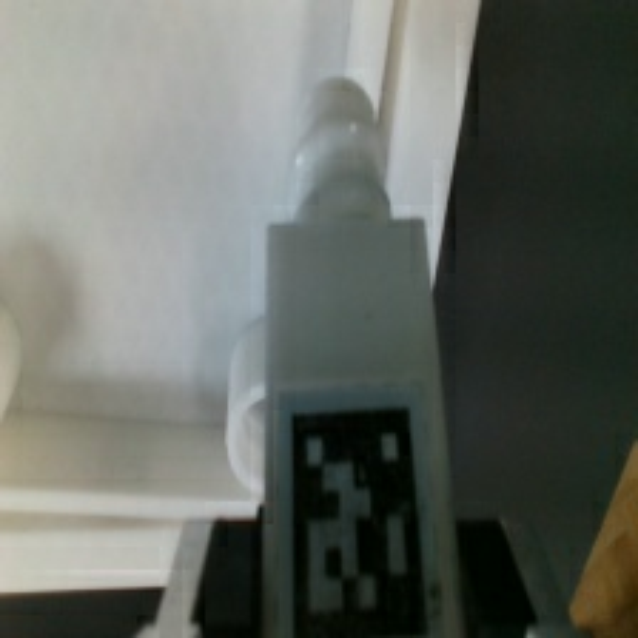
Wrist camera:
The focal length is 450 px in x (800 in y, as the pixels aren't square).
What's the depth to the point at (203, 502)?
The depth is 186 millimetres.
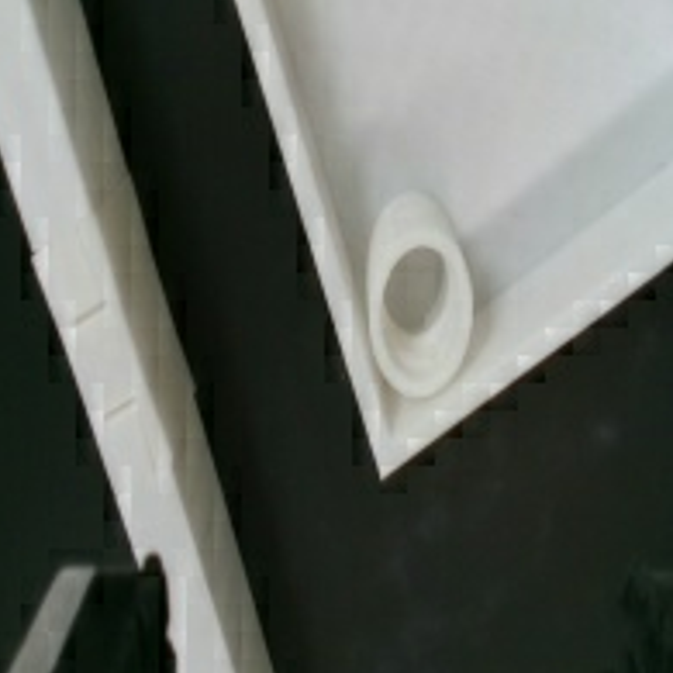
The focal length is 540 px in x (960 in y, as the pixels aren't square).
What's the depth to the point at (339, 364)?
The depth is 204 millimetres.
